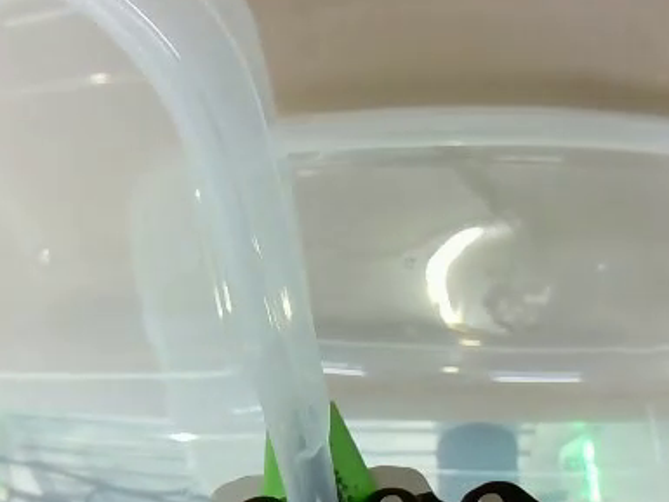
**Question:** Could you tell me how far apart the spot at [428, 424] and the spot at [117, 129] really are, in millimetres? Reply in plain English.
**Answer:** The spot at [117, 129] lies at a distance from the spot at [428, 424] of about 259 millimetres.

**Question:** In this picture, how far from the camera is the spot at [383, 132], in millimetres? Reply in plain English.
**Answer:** The depth of the spot at [383, 132] is 308 millimetres.

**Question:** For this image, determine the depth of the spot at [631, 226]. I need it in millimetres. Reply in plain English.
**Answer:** Measured from the camera, the spot at [631, 226] is 312 millimetres away.

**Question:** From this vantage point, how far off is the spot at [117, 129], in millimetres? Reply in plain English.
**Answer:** The camera is separated from the spot at [117, 129] by 295 millimetres.

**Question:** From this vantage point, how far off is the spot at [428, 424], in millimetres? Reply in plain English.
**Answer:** The estimated depth of the spot at [428, 424] from the camera is 392 millimetres.

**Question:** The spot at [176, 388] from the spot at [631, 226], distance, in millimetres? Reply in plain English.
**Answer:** The real-world distance between the spot at [176, 388] and the spot at [631, 226] is approximately 285 millimetres.

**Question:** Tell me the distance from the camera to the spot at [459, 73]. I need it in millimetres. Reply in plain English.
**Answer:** In this image, the depth of the spot at [459, 73] is roughly 289 millimetres.

